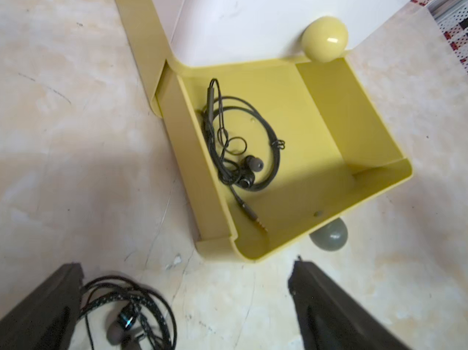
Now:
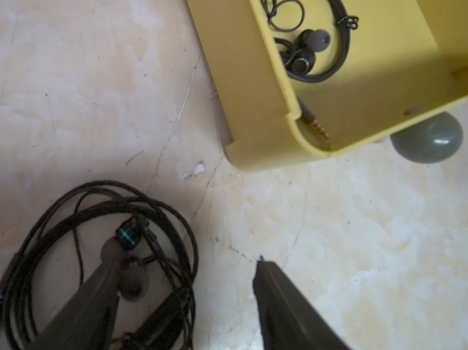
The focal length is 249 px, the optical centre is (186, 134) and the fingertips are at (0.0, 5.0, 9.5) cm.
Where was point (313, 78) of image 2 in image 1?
[256, 186]
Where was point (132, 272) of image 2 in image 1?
[130, 348]
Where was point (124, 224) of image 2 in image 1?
[124, 309]
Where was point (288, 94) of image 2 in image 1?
[230, 223]
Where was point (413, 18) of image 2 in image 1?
[324, 136]
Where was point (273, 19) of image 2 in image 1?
[227, 148]
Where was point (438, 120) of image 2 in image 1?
[333, 223]
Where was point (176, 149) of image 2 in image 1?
[160, 245]
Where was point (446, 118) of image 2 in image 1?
[338, 221]
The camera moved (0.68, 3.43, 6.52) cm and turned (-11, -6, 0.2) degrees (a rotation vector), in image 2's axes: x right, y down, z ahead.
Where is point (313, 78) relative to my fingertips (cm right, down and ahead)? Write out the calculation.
Match in image 1: (256, 186)
Lens distortion: small, but non-square pixels can throw off triangulation
Depth ≈ 15.2 cm
Right of the camera ≈ 7.8 cm
Down from the camera ≈ -3.2 cm
Offset = (right, down, depth) - fingertips = (7.8, -3.2, 15.2) - (0.0, 5.0, 9.5) = (7.8, -8.2, 5.7) cm
If I closed now, would that point be between the fingertips? no
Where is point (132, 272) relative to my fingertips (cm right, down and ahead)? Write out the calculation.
Match in image 1: (130, 348)
Lens distortion: small
Corrected for the turn = (130, 348) rotated by (11, 6, -0.2) degrees = (163, 273)
Disparity in x = 163 - 132 = 31 px
Pixels from centre = 163 - 186 = -23 px
Depth = (focal length × move right - pixels from centre × move ahead) / disparity = (249 × 0.68 - (-23) × 6.52) / 31 = (169.32 - (-149.96)) / 31 = 319.28 / 31 = 10.3 cm
Right of the camera ≈ -2.2 cm
Down from the camera ≈ 5.3 cm
Offset = (right, down, depth) - fingertips = (-2.2, 5.3, 10.3) - (0.0, 5.0, 9.5) = (-2.2, 0.3, 0.8) cm
If I closed now, would that point be between the fingertips? maybe
